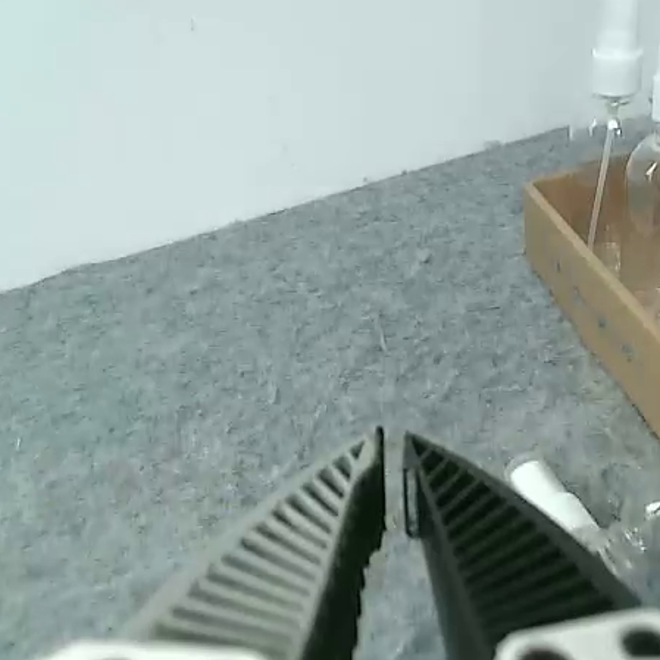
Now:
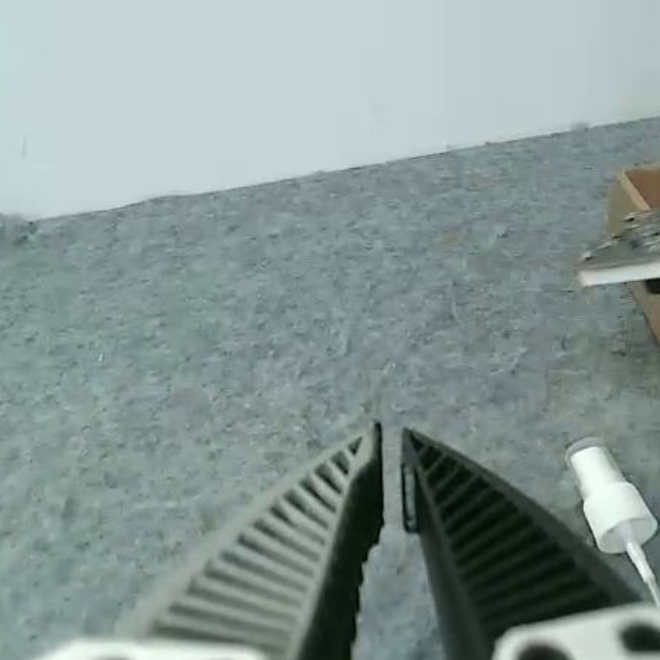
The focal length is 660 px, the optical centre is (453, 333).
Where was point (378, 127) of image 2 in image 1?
[292, 169]
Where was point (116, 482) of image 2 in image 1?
[40, 573]
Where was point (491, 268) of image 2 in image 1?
[417, 295]
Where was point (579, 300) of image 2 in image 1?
[507, 315]
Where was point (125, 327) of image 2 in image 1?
[43, 406]
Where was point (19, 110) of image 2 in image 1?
out of view
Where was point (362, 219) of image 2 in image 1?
[283, 263]
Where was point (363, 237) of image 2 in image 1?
[286, 281]
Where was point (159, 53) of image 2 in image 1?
[56, 124]
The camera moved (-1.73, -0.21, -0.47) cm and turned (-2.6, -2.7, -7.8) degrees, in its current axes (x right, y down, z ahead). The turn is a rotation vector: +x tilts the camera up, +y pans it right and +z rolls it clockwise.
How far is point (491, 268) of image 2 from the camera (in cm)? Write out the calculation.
Match in image 1: (417, 295)
Lens distortion: small
Corrected for the turn = (417, 295) rotated by (2.6, 2.7, 7.8) degrees = (456, 263)
Shift in x = 456 - 491 = -35 px
Pixels from centre = 456 - 453 = 3 px
Depth = (focal length * move right - pixels from centre * move ahead) / shift = (660 * (-1.73) - 3 * (-0.47)) / (-35) = (-1141.8 - (-1.41)) / (-35) = -1140.39 / (-35) = 32.6 cm
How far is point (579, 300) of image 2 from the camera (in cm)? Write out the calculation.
Match in image 1: (507, 315)
Lens distortion: small
Corrected for the turn = (507, 315) rotated by (2.6, 2.7, 7.8) degrees = (543, 295)
Shift in x = 543 - 579 = -36 px
Pixels from centre = 543 - 453 = 90 px
Depth = (focal length * move right - pixels from centre * move ahead) / shift = (660 * (-1.73) - 90 * (-0.47)) / (-36) = (-1141.8 - (-42.3)) / (-36) = -1099.5 / (-36) = 30.5 cm
